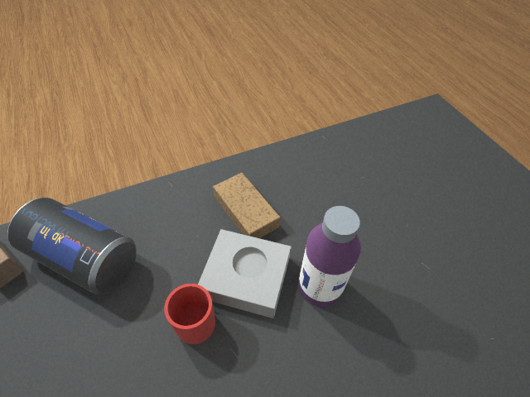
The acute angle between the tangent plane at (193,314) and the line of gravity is 90°.
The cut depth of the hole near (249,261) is 0.3 inches.
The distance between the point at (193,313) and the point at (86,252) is 4.9 inches.
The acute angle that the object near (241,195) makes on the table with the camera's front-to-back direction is 36°.
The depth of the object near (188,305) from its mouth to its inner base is 1.9 inches.
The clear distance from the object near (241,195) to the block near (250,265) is 0.2 inches.
